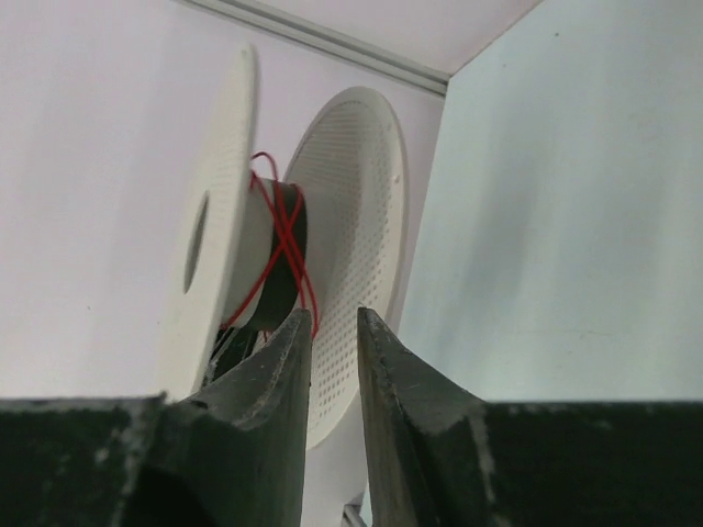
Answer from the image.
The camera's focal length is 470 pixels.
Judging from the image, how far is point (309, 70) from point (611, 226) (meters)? 0.569m.
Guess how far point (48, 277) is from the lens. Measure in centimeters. 64.8cm.
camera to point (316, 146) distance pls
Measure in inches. 10.9in.
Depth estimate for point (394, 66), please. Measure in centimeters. 81.3cm.
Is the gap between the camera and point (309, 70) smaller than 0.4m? No.
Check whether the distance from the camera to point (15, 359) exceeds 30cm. Yes.
